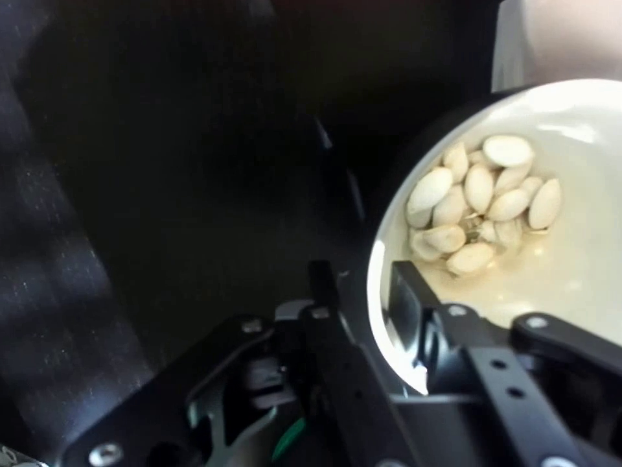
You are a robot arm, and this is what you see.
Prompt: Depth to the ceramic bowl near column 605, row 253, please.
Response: 17.5 cm, roughly.

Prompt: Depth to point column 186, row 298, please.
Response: 21.5 cm, roughly.

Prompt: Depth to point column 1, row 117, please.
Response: 17.3 cm, roughly.

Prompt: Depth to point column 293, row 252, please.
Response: 21.5 cm, roughly.

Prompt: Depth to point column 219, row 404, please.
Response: 9.9 cm, roughly.

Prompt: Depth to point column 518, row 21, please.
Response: 15.0 cm, roughly.

